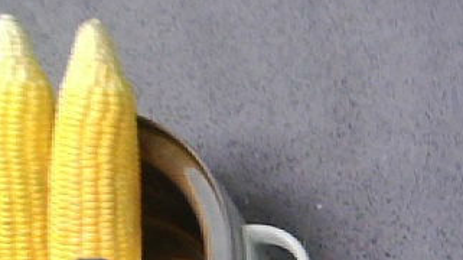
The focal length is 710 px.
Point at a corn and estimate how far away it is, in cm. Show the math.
Position in the image: (94, 197)
Opposite edges: (50, 187), (139, 186)
Span in pixels = sqrt((139 - 50)**2 + (187 - 186)**2) = 89 px
Actual span ~ 4.5 cm
Depth = focal length * actual span / span in pixels = 710 * 4.5 / 89 = 35.9 cm
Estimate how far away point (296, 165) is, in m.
0.542
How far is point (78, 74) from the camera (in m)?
0.371
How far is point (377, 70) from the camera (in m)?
0.589
